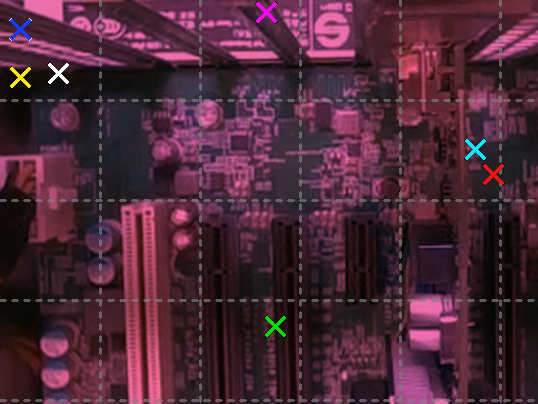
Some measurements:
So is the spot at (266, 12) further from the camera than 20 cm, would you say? No.
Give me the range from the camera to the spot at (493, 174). About 21.3 cm.
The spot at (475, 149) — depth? About 21.4 cm.
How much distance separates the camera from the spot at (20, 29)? About 13.8 cm.
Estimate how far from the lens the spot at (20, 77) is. About 22.8 cm.
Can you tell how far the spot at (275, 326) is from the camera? About 22.2 cm.
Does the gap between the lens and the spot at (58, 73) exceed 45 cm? No.
